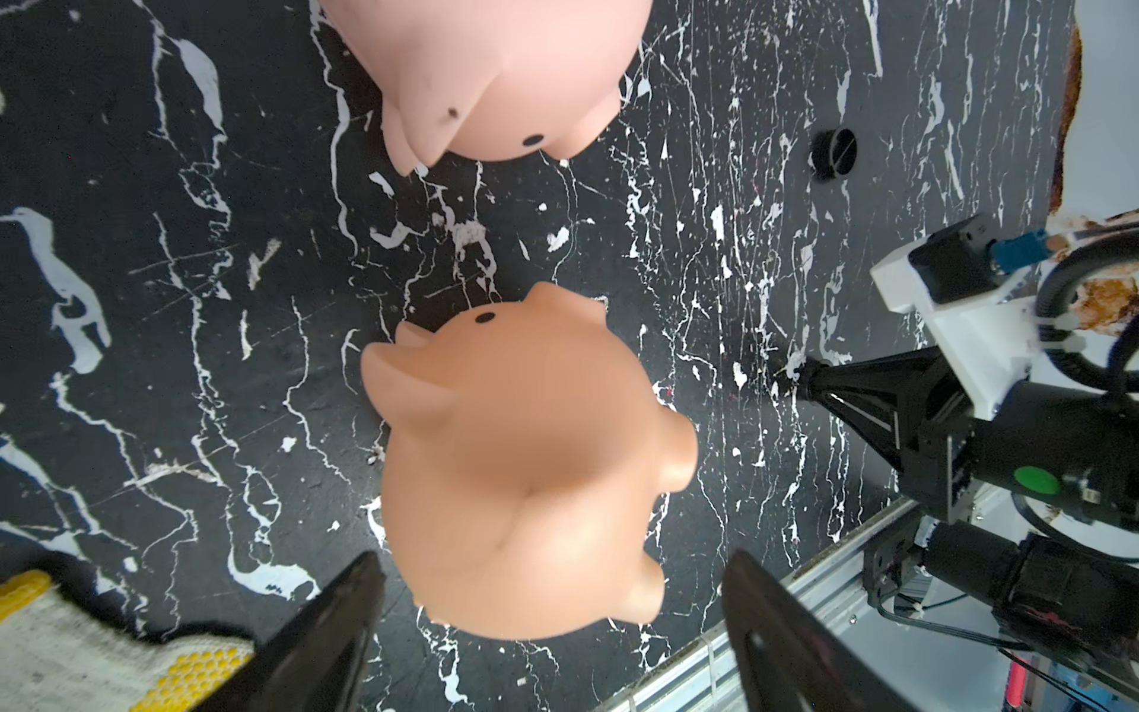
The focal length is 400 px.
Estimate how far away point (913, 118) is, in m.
0.320
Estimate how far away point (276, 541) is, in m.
0.174
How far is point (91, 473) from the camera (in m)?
0.145
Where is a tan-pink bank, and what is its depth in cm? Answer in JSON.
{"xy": [540, 448], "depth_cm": 11.3}
